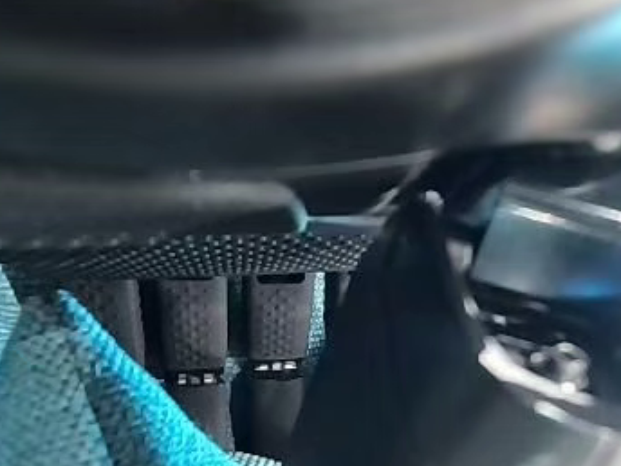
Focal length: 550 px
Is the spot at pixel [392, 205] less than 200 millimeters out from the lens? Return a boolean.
true
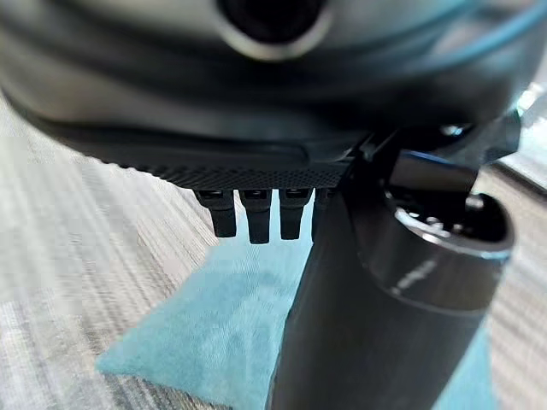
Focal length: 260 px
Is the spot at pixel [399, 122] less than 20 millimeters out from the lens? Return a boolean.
false
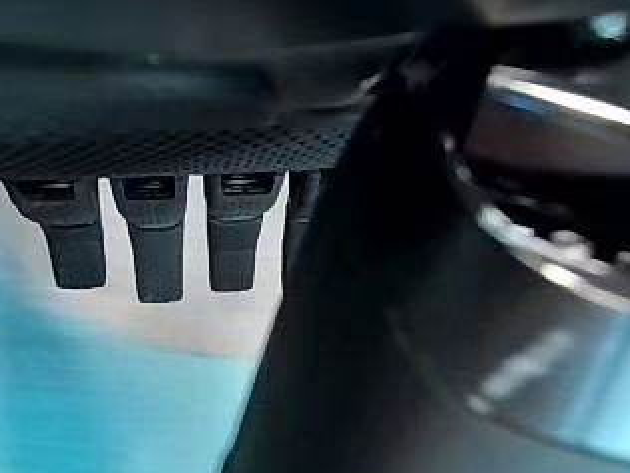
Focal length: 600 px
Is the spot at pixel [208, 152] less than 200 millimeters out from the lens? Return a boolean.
true
